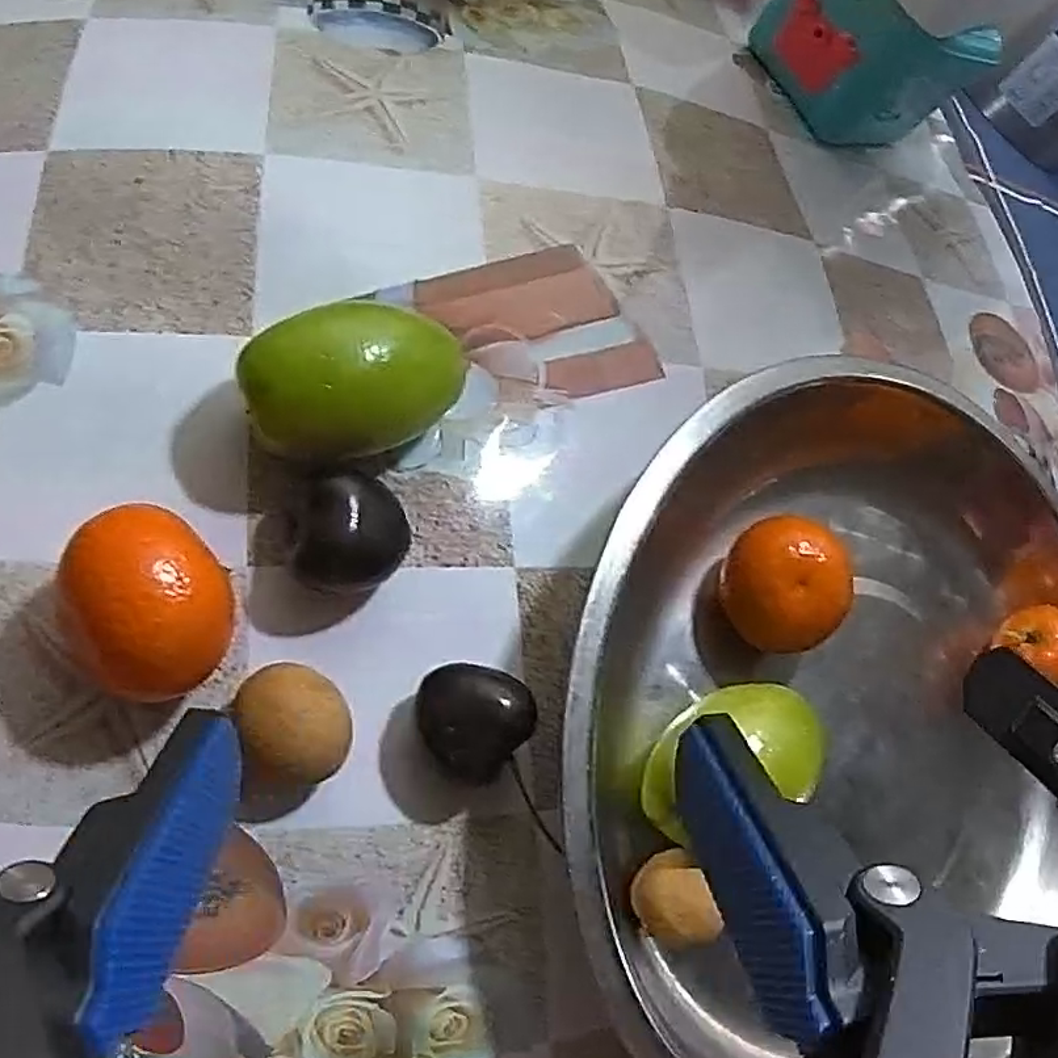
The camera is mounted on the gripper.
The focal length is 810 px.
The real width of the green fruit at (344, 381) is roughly 36 millimetres.
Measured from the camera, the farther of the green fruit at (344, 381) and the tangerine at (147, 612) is the green fruit.
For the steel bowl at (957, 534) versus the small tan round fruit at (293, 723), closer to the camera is the small tan round fruit.
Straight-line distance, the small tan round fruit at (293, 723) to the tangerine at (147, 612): 38 millimetres.
